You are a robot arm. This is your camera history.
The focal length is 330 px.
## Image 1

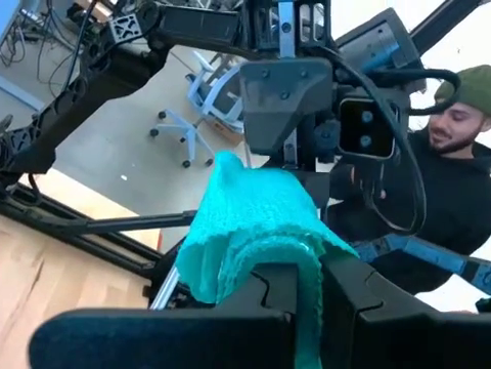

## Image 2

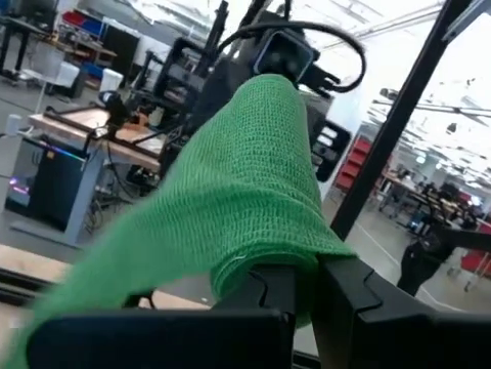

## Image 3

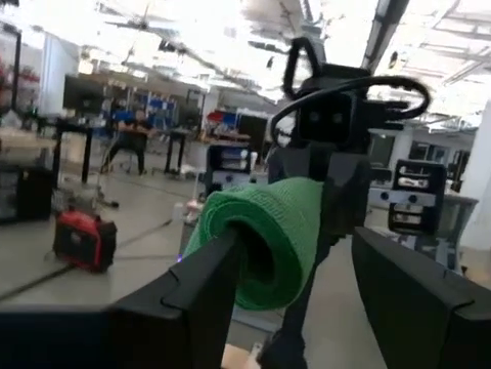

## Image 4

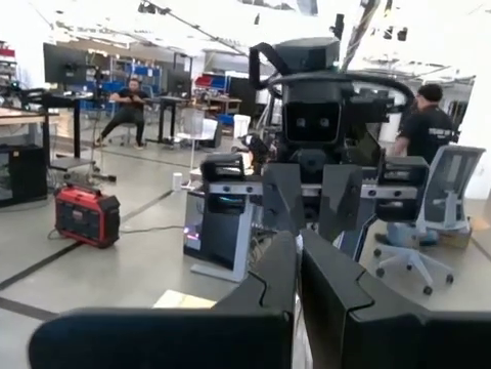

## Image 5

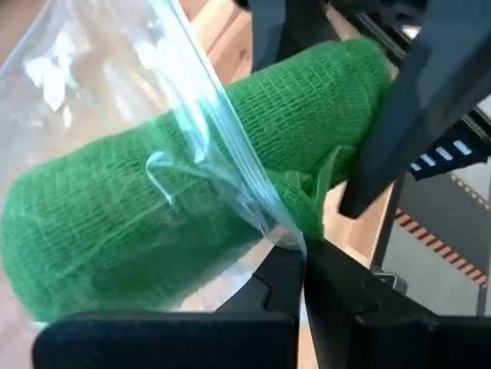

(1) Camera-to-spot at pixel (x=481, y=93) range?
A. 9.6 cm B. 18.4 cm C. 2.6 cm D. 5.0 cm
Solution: A.
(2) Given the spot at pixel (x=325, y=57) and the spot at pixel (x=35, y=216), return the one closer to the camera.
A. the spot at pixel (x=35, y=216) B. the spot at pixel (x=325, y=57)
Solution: A.
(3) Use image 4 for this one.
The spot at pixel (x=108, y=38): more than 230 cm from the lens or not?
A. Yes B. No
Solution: A.
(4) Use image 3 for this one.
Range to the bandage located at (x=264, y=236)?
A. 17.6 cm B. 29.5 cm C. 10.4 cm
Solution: C.
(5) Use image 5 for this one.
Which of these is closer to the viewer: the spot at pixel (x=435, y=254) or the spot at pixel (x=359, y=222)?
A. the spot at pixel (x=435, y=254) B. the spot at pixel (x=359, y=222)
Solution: B.
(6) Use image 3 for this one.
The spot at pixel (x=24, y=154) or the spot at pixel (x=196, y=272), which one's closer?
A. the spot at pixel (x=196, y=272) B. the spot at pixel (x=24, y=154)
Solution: A.
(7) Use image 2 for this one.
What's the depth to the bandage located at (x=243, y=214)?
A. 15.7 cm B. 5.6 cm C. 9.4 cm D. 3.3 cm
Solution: C.
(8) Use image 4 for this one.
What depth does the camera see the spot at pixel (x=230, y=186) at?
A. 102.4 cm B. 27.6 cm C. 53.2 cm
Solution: B.
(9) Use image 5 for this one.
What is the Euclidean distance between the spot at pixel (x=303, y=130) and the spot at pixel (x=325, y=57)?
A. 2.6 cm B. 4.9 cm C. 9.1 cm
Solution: A.
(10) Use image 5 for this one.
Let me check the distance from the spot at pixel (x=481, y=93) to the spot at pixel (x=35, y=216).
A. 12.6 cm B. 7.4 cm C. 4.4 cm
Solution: A.
